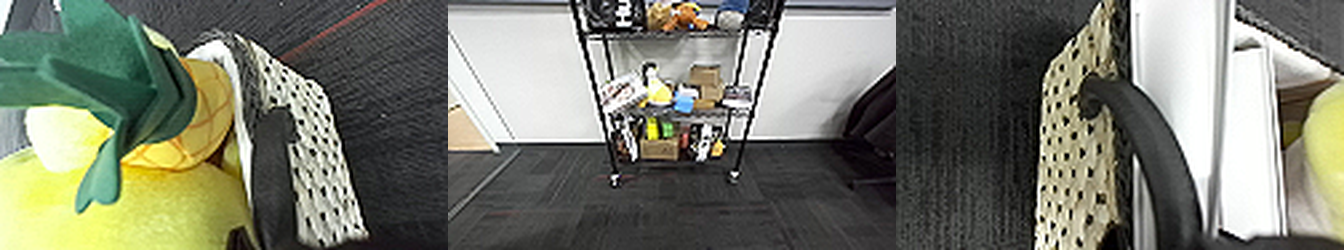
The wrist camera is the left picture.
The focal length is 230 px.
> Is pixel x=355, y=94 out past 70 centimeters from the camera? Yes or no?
no
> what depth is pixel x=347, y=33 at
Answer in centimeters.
About 29.3 centimeters.
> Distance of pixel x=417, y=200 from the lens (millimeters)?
I'd say 251 millimeters.
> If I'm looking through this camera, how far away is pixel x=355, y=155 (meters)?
About 0.288 meters.
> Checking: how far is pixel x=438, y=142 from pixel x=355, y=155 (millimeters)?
Approximately 78 millimeters.
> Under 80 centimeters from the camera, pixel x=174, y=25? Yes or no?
yes
